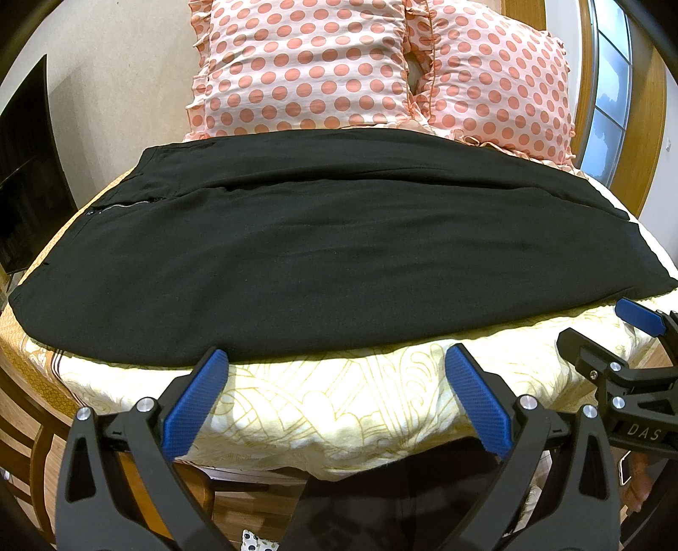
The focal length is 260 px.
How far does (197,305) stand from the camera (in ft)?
0.433

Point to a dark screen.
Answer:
[26, 170]

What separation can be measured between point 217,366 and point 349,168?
0.224m

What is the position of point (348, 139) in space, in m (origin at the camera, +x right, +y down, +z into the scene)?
(0.016, -0.222, 0.377)

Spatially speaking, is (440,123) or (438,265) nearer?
(438,265)

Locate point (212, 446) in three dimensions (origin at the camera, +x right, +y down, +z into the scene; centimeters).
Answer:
(-6.4, 8.7, 10.0)

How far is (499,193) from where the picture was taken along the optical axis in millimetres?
242

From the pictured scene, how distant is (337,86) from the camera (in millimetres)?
384

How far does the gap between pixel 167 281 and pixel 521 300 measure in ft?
0.743

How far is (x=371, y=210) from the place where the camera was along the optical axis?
205 millimetres

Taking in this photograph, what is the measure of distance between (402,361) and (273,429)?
0.066 meters

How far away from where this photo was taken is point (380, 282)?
0.480 feet

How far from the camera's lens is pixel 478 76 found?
345 millimetres

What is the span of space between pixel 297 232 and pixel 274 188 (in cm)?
8.6

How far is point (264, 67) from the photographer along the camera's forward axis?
0.359 metres

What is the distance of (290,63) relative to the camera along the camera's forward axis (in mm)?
359

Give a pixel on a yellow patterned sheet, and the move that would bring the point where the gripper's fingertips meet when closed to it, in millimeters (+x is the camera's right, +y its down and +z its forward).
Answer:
(339, 403), offset (1, 18, -30)

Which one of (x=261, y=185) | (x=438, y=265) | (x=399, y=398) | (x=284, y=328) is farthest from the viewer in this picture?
(x=261, y=185)

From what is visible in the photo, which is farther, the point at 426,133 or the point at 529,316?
the point at 426,133
